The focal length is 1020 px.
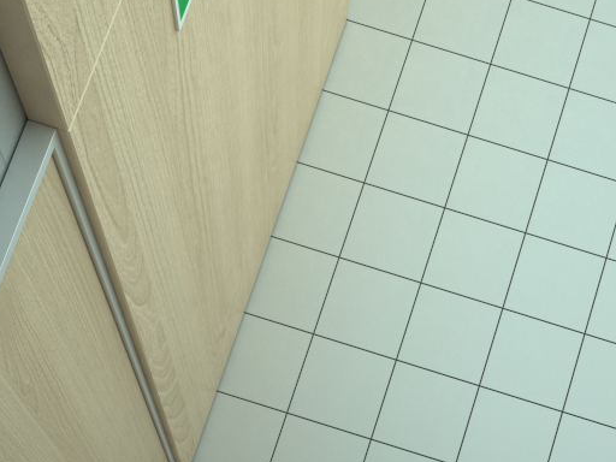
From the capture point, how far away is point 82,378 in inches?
90.2

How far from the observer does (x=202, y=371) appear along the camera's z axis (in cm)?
343

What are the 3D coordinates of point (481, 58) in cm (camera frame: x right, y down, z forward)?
(69, -64, 449)

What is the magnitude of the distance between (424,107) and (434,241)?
0.56m

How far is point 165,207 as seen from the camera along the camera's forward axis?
2.54 meters

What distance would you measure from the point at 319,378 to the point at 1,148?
2.20m

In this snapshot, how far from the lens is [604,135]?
4.34 m

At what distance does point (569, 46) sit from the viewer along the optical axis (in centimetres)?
453

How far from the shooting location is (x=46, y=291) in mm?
1974

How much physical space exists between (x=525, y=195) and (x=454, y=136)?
14.2 inches

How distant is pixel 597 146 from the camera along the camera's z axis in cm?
432

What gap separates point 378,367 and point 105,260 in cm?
181

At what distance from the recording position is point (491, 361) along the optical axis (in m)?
3.87

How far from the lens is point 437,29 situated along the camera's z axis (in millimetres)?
4548

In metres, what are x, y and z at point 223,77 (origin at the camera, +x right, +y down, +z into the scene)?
(-0.21, -0.35, 2.79)

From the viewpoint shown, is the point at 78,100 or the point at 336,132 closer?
the point at 78,100

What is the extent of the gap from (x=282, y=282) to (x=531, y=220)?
99 cm

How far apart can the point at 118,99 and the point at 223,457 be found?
190cm

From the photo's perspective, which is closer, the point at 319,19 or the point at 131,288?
the point at 131,288

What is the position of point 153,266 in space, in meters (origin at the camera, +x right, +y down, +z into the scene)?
(-0.37, 0.08, 2.55)

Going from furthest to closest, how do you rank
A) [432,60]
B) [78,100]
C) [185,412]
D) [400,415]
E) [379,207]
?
[432,60], [379,207], [400,415], [185,412], [78,100]

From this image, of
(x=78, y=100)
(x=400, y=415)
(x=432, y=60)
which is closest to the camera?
(x=78, y=100)

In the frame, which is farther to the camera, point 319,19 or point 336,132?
point 336,132
